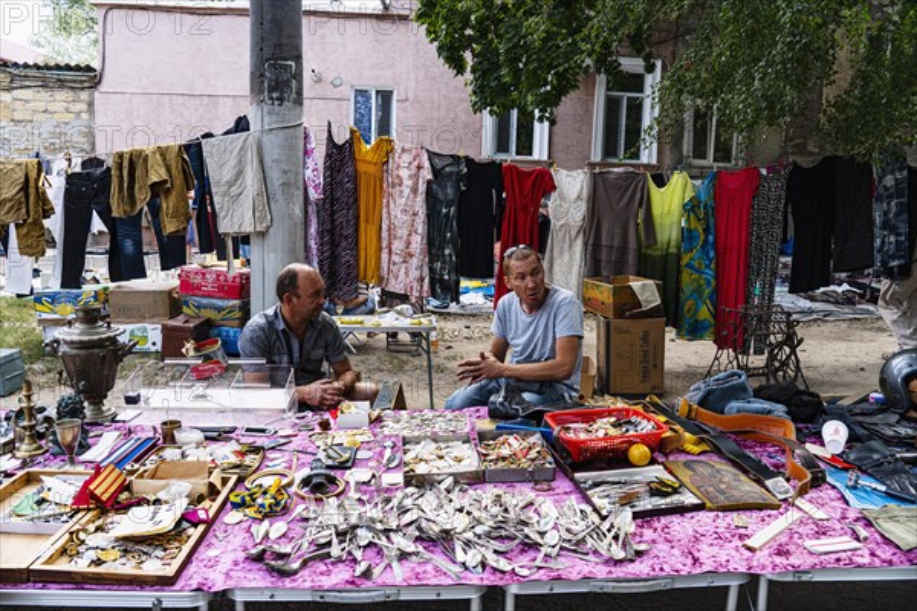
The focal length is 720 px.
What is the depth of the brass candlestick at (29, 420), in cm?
303.7
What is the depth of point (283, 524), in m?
2.361
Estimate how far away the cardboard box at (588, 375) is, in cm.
599.8
